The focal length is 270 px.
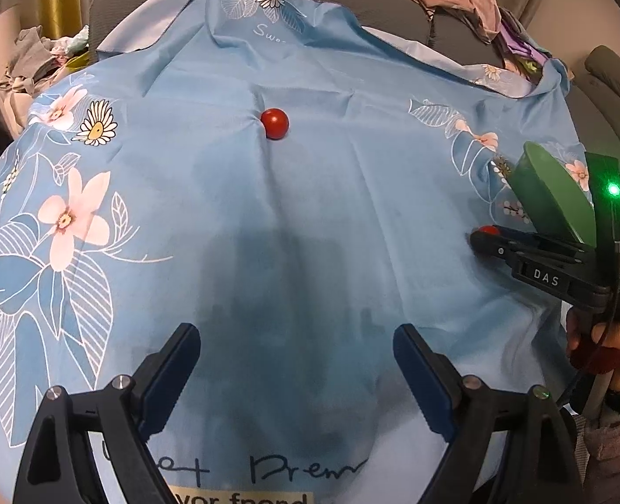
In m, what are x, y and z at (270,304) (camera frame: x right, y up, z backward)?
(-0.022, -0.030, -0.150)

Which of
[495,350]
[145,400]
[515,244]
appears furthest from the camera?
[515,244]

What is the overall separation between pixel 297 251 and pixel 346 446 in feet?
0.40

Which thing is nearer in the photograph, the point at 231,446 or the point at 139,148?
the point at 231,446

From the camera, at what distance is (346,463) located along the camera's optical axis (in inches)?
3.84

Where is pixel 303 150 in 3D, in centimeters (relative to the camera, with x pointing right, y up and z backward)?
(-0.6, 9.2, -23.4)

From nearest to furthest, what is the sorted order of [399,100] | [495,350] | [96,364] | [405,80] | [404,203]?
[96,364]
[495,350]
[404,203]
[399,100]
[405,80]

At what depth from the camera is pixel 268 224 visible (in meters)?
0.15

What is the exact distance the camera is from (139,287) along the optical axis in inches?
5.46

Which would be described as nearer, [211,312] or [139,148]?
[211,312]

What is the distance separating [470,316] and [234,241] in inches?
7.12

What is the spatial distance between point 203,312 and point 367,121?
0.850 ft

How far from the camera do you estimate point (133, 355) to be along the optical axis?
0.385 feet

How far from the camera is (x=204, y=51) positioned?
303mm

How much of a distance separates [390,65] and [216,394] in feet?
1.98

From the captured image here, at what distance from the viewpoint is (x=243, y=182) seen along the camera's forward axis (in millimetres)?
169

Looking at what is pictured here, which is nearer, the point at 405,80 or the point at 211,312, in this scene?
the point at 211,312

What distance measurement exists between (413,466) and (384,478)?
0.02 metres

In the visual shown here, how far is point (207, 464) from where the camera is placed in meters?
0.10

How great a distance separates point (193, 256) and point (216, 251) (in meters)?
0.01

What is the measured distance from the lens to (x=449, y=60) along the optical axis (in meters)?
0.45

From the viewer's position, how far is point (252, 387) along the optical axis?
0.13 metres

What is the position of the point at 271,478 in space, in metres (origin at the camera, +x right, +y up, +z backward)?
(-0.019, -0.117, -0.100)
